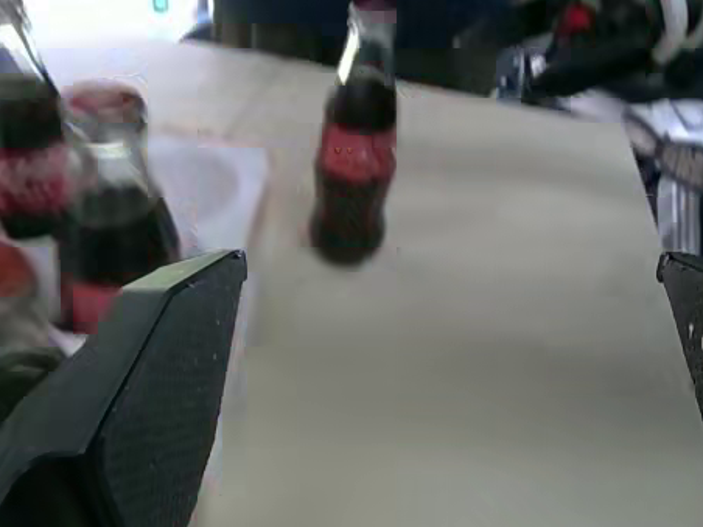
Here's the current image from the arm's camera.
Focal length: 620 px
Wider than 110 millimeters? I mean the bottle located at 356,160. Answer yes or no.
No.
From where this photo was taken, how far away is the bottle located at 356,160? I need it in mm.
385 millimeters.
